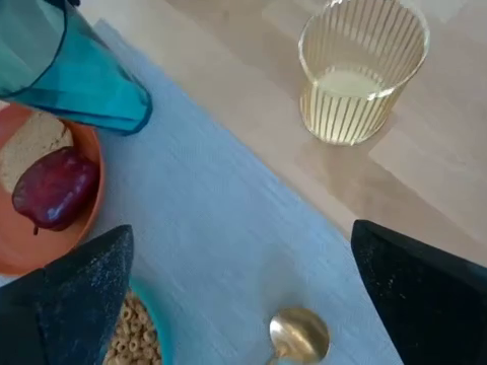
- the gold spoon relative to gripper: 6.0 centimeters to the right, 15.4 centimeters down and 10.8 centimeters forward.
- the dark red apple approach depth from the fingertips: 18.6 centimeters.
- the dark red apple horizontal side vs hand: Left.
